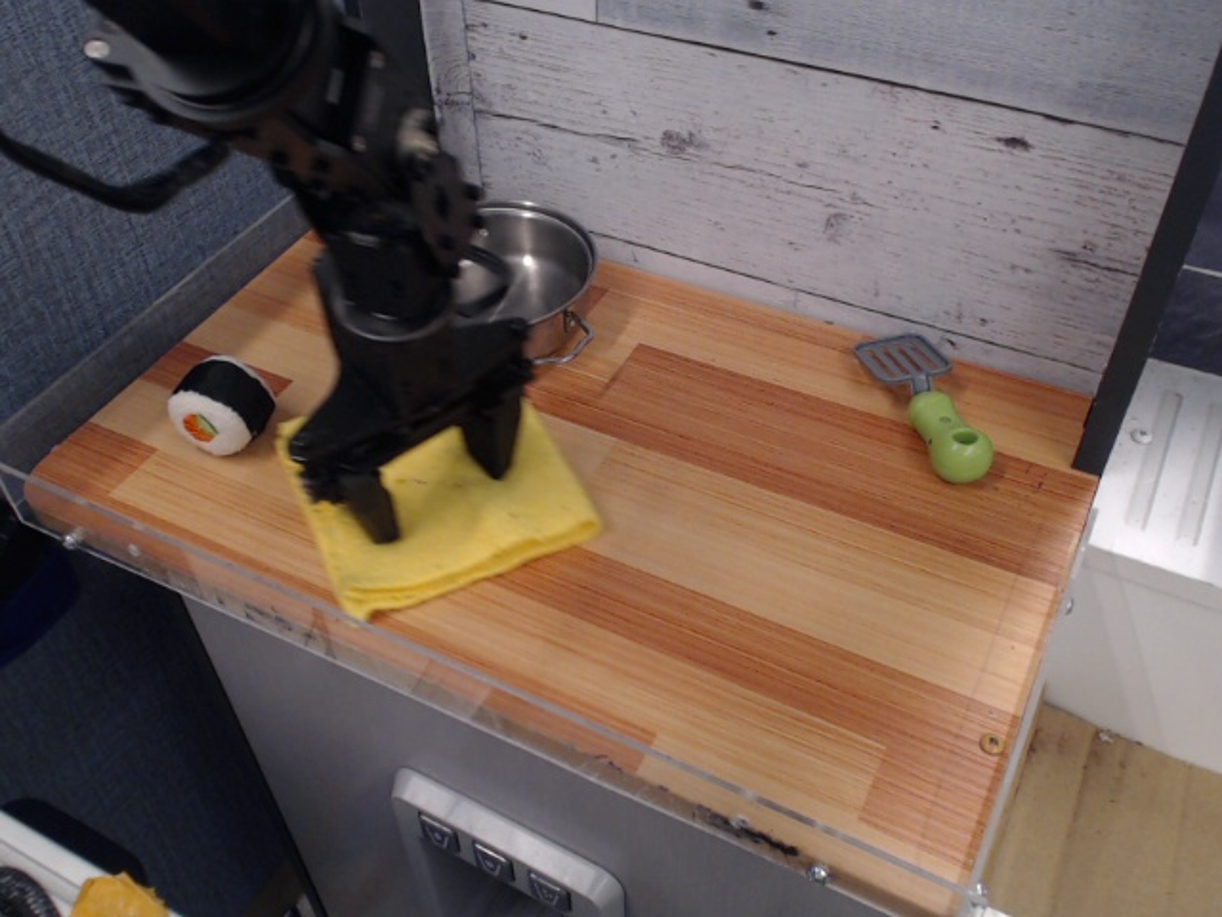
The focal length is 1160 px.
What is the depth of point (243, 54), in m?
0.250
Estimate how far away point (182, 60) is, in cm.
25.8
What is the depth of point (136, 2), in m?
0.231
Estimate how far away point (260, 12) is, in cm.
24.5
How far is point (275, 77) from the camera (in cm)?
25.6
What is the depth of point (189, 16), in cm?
23.3
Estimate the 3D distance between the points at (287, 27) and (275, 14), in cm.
0.4
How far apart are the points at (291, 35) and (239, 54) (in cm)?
1.2
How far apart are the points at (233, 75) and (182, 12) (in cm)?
2.5
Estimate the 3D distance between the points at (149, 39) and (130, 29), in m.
0.005
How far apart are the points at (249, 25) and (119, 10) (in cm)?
2.5
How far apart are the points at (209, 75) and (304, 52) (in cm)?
2.2
